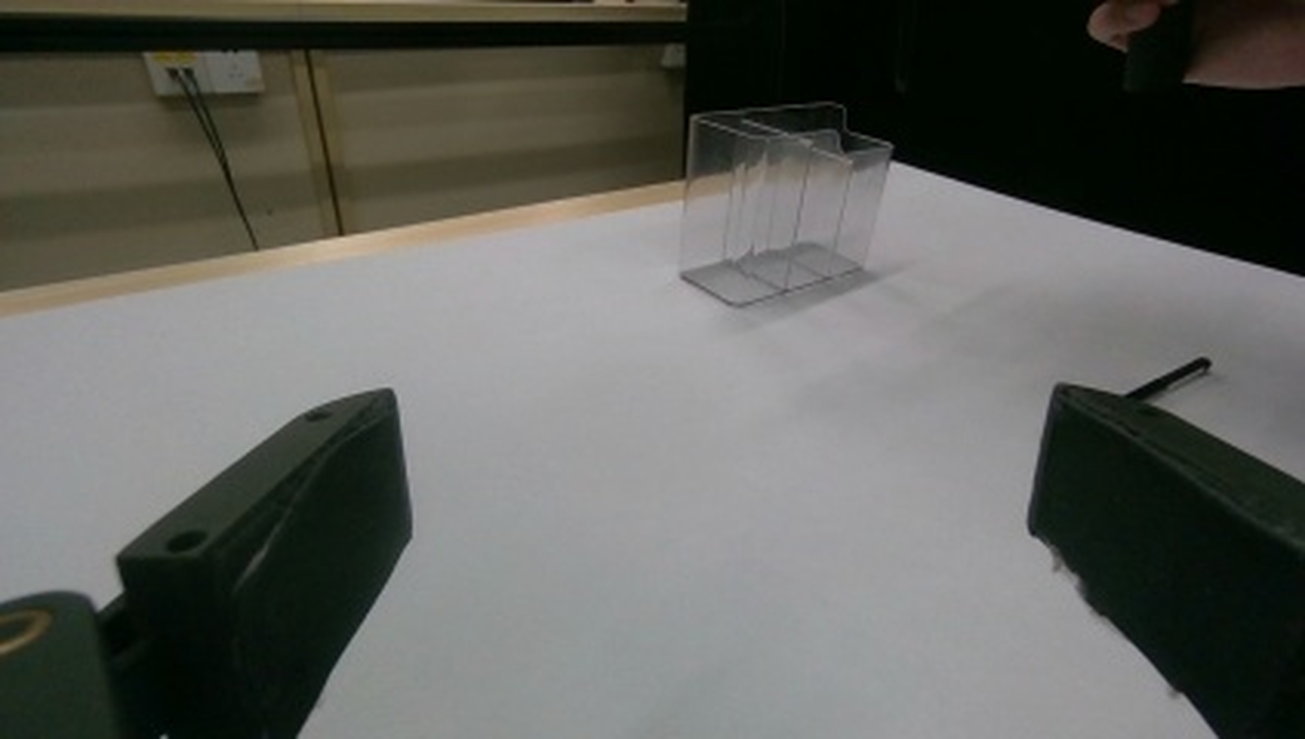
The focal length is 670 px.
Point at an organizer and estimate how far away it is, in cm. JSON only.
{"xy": [786, 173], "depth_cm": 37.1}
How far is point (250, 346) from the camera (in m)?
0.33
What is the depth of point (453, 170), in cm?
154.0
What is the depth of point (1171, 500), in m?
0.07
